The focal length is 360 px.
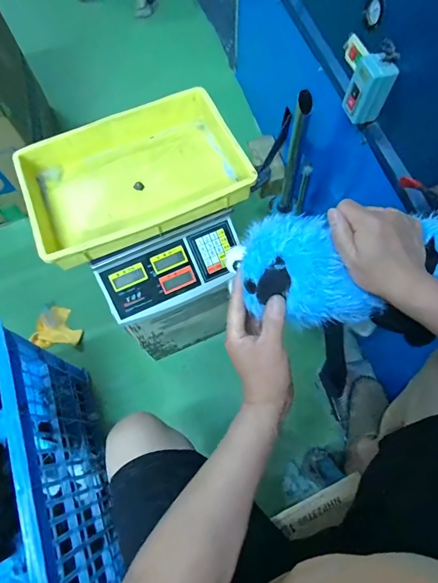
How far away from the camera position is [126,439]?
58.9 centimetres

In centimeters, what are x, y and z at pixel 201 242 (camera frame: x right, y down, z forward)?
(-3.2, -8.9, 64.3)

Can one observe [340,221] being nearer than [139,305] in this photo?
Yes

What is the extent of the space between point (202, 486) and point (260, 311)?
18.9cm

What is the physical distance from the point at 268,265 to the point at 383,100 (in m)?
0.486

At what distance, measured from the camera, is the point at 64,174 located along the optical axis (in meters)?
0.656

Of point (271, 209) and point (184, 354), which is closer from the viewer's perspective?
point (184, 354)

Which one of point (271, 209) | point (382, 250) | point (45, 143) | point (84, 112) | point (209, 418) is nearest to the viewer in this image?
point (382, 250)

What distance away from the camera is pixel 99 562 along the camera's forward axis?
0.717 meters

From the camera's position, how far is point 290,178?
1017 millimetres

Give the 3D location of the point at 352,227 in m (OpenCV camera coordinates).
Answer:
(0.145, -0.070, 0.387)

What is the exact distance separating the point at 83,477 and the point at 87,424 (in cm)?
14.0

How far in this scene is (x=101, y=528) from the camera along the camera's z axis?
75.7 cm

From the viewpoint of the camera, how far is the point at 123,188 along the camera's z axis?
0.640 metres

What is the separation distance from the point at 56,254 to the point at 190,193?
0.252 metres

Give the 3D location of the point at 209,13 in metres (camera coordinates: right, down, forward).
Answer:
(-0.045, -1.320, 1.682)

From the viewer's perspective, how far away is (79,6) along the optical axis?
1734 millimetres

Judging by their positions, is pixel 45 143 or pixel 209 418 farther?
pixel 209 418

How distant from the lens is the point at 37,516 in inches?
20.34

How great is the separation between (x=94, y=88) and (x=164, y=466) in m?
2.130

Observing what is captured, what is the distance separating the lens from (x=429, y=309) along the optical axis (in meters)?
0.366

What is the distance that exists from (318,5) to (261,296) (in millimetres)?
759

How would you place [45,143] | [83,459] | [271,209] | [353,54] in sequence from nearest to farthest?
[45,143] → [353,54] → [83,459] → [271,209]
